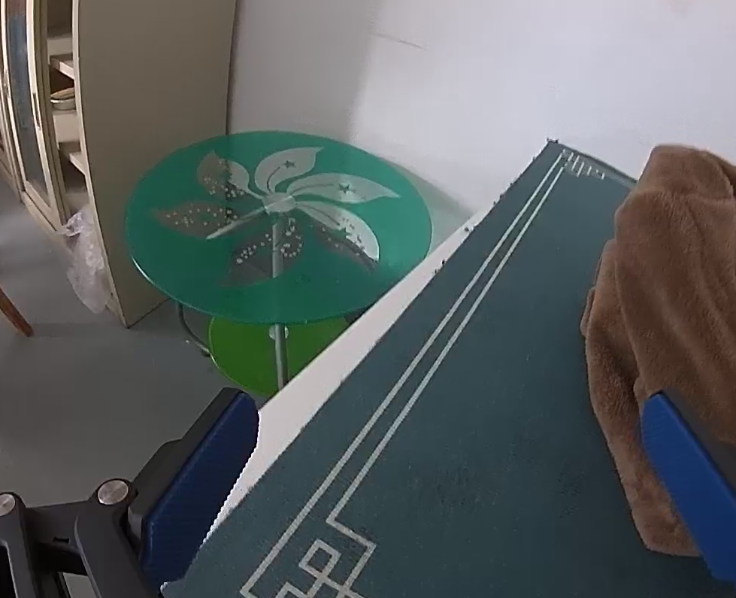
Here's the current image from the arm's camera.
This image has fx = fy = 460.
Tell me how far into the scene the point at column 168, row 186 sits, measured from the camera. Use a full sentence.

The point at column 168, row 186 lies at roughly 24.6 in from the camera.

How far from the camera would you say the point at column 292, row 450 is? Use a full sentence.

The distance between the lens and the point at column 292, row 450 is 8.7 in.

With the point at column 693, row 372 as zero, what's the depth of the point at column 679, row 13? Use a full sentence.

Subtracting the depth of the point at column 693, row 372 from that of the point at column 679, row 13 gives 9.7 in.

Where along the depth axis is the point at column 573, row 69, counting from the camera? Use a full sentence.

The camera's distance to the point at column 573, row 69 comes out to 21.0 in.

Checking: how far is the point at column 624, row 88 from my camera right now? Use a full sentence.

Relative to the camera, the point at column 624, row 88 sits at a depth of 20.0 in.

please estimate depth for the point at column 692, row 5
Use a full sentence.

The point at column 692, row 5 lies at roughly 15.2 in from the camera.

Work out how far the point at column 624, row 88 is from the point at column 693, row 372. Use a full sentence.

The point at column 693, row 372 lies at a distance from the point at column 624, row 88 of about 20.3 in.

